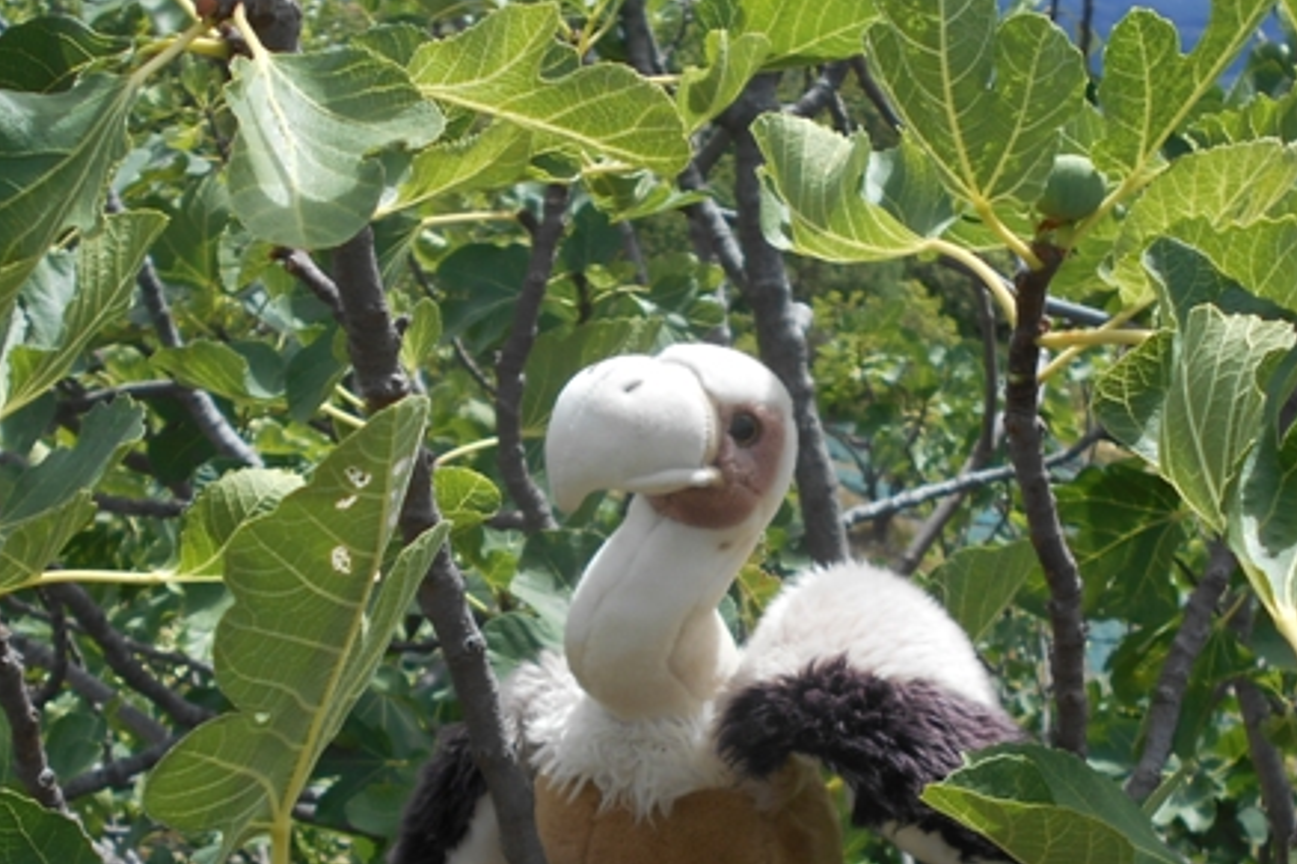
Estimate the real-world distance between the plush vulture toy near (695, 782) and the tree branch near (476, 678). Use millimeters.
117 mm
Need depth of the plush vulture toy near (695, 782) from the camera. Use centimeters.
92 cm
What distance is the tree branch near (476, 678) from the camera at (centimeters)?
84 cm
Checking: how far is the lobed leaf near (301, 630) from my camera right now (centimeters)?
69 cm
